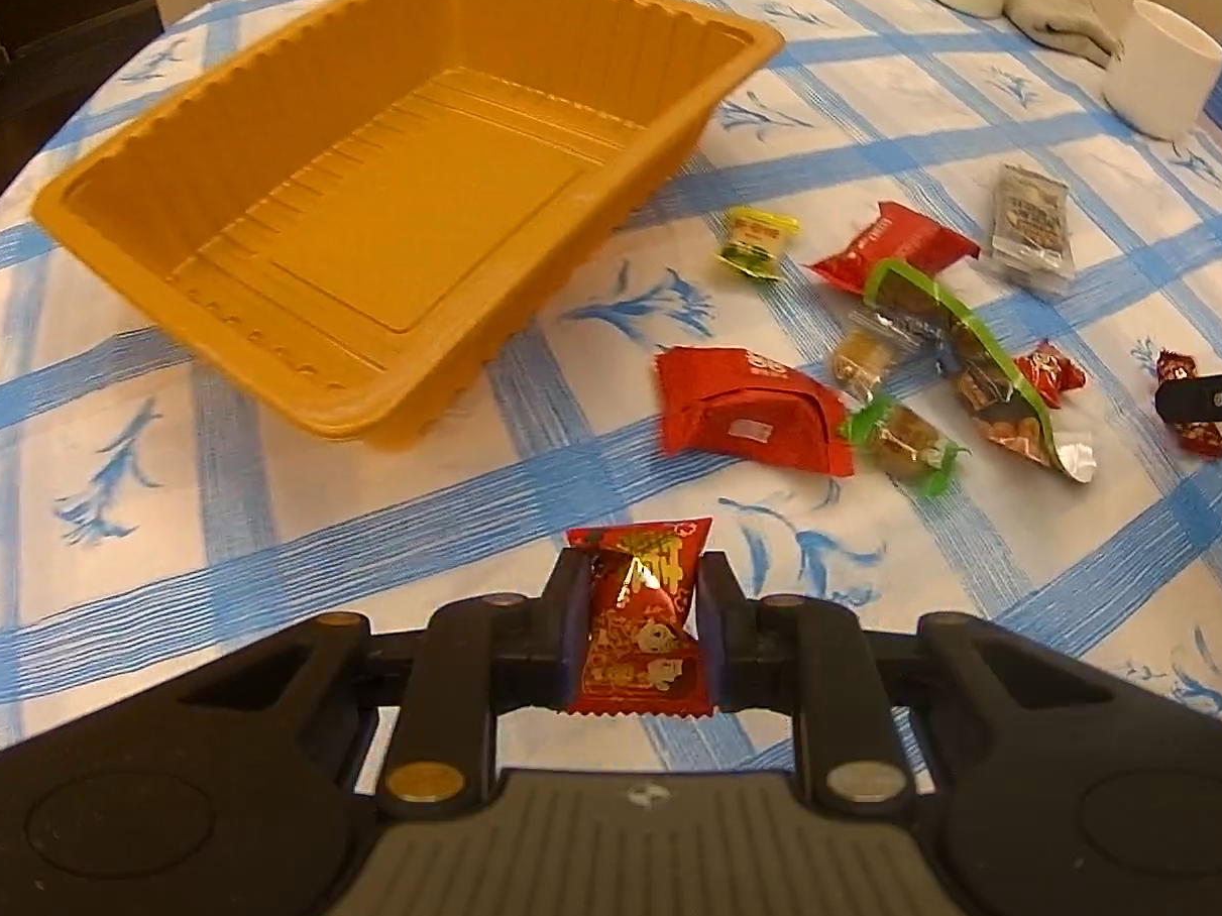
### width of the red snack packet at 730,403, in cm?
Approx. 3.4 cm.

### What's the end-to-end length of the red snack packet at 730,403, in cm?
Approx. 6.2 cm.

### Out of the red snack packet at 730,403 and the orange tray, which is closer in?
The red snack packet.

